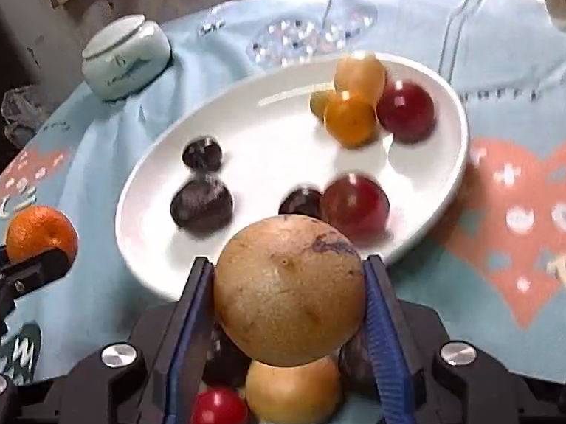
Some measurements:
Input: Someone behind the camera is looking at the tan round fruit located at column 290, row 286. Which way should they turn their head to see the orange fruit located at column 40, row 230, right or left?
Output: left
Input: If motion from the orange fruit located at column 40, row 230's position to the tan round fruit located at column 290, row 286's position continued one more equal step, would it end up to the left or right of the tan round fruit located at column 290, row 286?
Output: right
